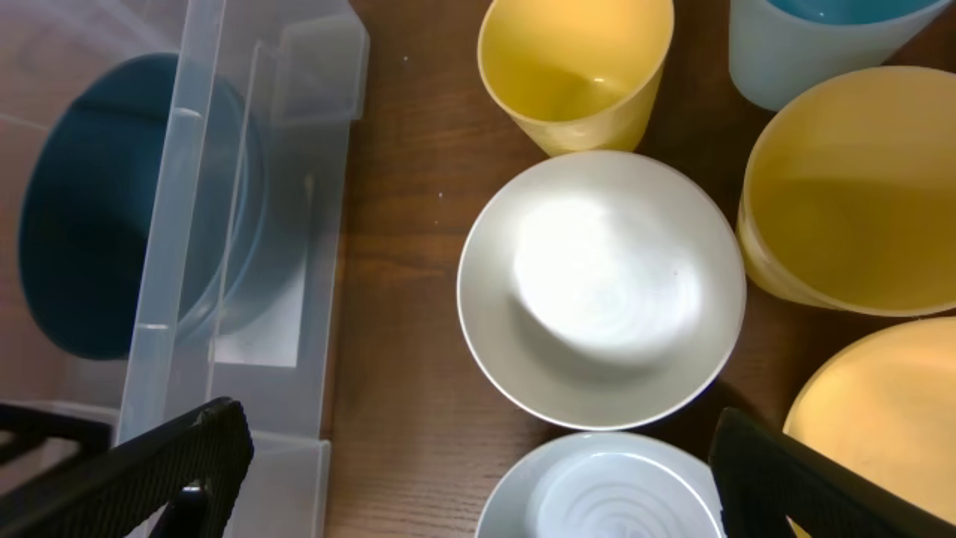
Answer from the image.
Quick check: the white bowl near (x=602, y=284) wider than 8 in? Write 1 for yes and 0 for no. 0
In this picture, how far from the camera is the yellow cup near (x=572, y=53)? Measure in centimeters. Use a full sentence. The estimated depth of the yellow cup near (x=572, y=53) from the camera is 24.4 cm.
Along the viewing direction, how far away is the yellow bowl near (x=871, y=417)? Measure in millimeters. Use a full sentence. The z-distance from the camera to the yellow bowl near (x=871, y=417) is 200 mm.
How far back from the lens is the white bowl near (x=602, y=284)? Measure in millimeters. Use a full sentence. The white bowl near (x=602, y=284) lies at roughly 246 mm from the camera.
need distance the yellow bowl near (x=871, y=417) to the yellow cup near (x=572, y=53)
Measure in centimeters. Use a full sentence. The distance separating the yellow bowl near (x=871, y=417) and the yellow cup near (x=572, y=53) is roughly 21.1 cm.
